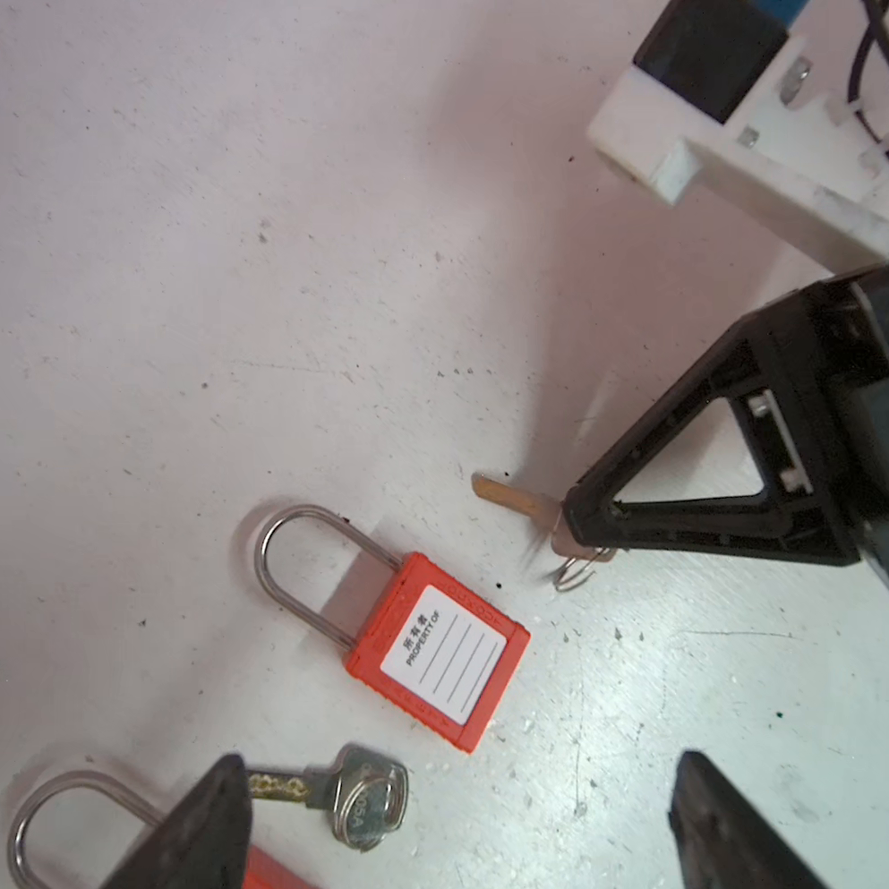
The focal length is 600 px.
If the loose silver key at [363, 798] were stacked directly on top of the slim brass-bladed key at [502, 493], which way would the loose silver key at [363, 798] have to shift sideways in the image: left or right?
right
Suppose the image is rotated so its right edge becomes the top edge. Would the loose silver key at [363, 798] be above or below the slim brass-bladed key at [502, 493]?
below
